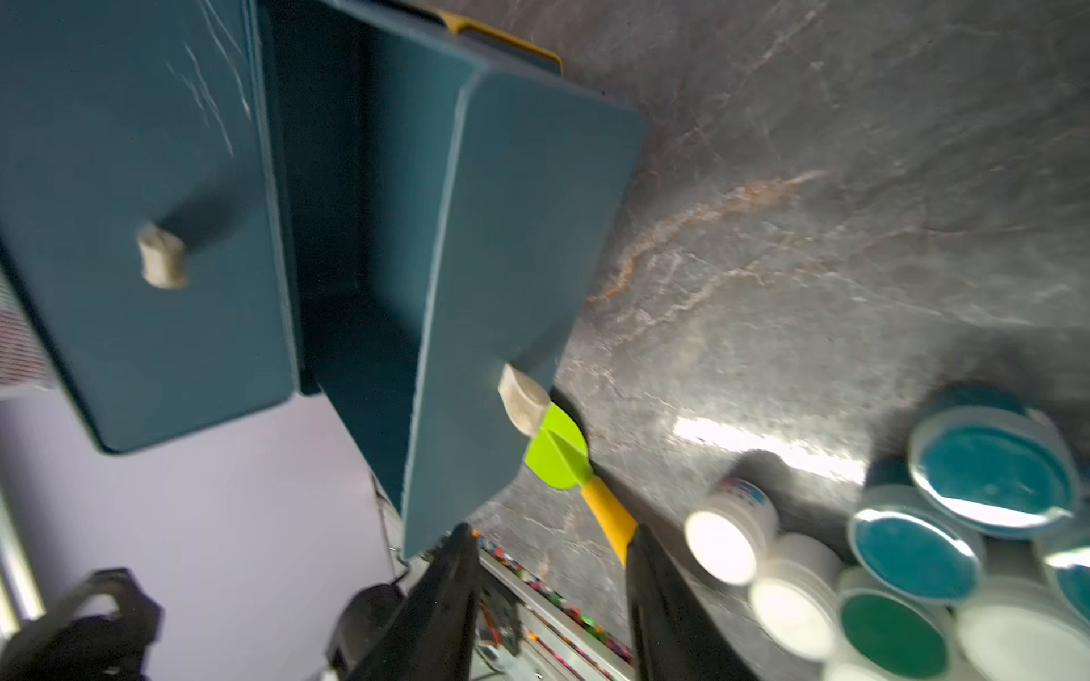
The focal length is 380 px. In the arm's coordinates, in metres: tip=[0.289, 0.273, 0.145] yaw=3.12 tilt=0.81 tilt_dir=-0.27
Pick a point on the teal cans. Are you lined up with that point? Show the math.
Teal cans: at (992, 472)
Spot straight below the gripper: (749, 385)
Gap right in the picture ≈ 0.077 m
Gap up in the picture ≈ 0.008 m, ignoring height (the point only appears below the landing spot because of the viewpoint)
Picture right, in the arm's axes = (cos(yaw), sin(yaw)) = (cos(3.12), sin(3.12)) = (-1.000, 0.022)
Picture up, in the arm's axes = (-sin(yaw), cos(yaw)) = (-0.022, -1.000)
Move = gap right × picture right + gap up × picture up = 0.077 × (-1.000, 0.022) + 0.008 × (-0.022, -1.000) = (-0.077, -0.006) m
Goal = tip + move = (0.289, 0.273) + (-0.077, -0.006) = (0.212, 0.267) m
Length of the move = √((-0.077)² + (-0.006)²) = 0.077 m
Lined up (within 0.02 m)? 0.077 ≥ 0.02, so no
